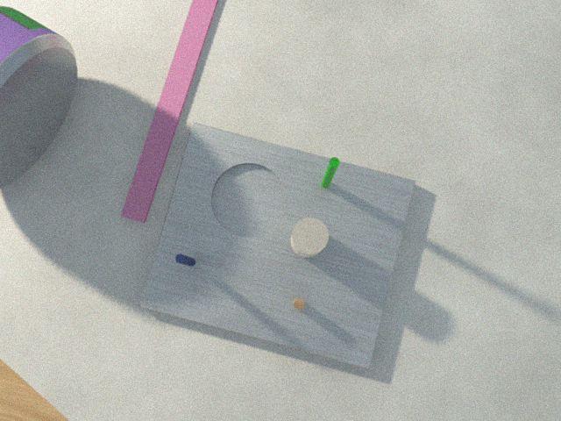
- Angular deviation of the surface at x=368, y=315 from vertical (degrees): 90
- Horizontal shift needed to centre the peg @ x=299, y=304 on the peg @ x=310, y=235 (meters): 0.032
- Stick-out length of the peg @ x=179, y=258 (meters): 0.041
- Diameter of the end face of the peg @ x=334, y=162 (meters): 0.004
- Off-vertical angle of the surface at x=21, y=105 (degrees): 0
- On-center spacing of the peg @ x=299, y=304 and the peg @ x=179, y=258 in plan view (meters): 0.058
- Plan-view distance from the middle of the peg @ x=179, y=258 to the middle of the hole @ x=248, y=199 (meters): 0.043
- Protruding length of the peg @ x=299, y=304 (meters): 0.018
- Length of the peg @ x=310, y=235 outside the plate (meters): 0.034
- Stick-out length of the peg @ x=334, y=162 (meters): 0.061
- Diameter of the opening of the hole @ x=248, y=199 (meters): 0.039
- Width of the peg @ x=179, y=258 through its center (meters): 0.004
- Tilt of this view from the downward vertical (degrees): 7
